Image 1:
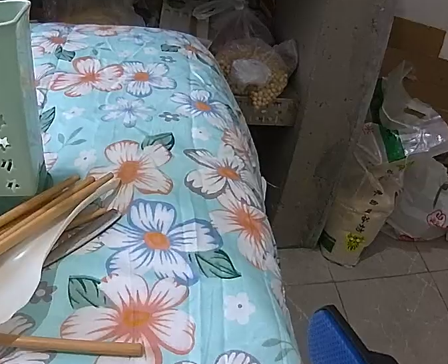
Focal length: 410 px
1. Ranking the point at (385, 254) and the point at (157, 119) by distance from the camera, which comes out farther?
The point at (385, 254) is farther.
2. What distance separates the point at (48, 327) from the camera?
That's 201 millimetres.
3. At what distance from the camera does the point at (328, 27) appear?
Estimated at 616 millimetres.
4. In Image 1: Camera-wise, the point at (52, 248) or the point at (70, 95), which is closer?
the point at (52, 248)
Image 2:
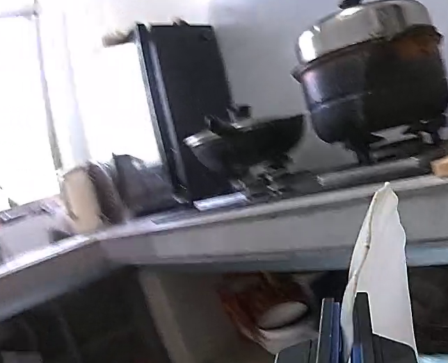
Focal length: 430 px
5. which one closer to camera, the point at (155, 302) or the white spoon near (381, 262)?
The white spoon near (381, 262) is nearer the lens.
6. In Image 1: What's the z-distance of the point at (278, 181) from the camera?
Its depth is about 834 millimetres.
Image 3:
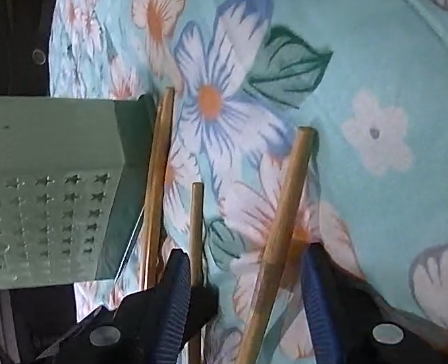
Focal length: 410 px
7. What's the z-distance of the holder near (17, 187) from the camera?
It's about 195 millimetres away.
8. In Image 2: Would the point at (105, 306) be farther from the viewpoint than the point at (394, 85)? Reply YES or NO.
YES
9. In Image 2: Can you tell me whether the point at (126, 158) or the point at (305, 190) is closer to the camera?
The point at (305, 190) is nearer.
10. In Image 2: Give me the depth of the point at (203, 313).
1187 millimetres from the camera.
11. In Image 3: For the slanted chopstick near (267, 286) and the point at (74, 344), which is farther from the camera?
Farther: the slanted chopstick near (267, 286)
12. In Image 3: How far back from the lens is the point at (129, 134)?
I'd estimate 218 millimetres.
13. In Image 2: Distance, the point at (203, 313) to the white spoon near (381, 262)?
The distance is about 1116 millimetres.
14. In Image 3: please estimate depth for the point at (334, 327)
It's 79 millimetres away.
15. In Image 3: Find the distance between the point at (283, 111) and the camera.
Maybe 106 millimetres.
